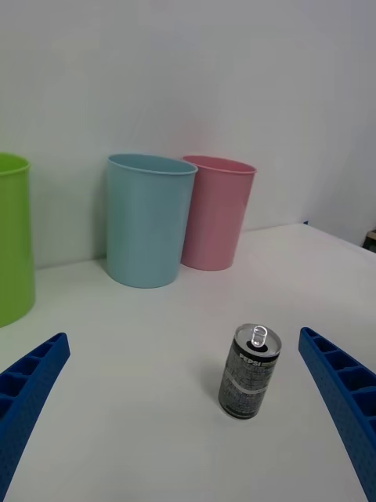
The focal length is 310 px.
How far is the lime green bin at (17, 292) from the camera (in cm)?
46.8
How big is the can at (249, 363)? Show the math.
True size: about 11.2 cm
Opposite edges: (233, 415), (262, 326)
Size in pixels = sqrt((262 - 233)^2 + (415 - 326)^2) = 94 px
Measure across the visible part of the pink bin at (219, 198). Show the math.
True size: about 26.1 cm
Opposite edges: (218, 270), (219, 159)
Size in pixels = sqrt((219 - 218)^2 + (270 - 159)^2) = 111 px
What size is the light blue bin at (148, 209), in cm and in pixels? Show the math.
True size: about 26.6 cm
Opposite edges: (135, 286), (153, 156)
Size in pixels = sqrt((153 - 135)^2 + (286 - 156)^2) = 131 px
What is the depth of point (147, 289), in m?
0.596
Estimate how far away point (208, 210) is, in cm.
62.9
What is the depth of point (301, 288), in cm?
67.7
